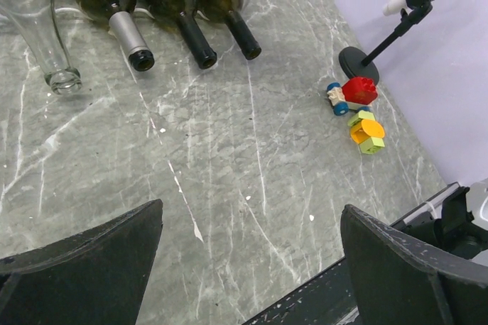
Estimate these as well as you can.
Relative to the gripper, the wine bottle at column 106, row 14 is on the left.
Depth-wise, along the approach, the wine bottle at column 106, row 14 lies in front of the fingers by 12 in.
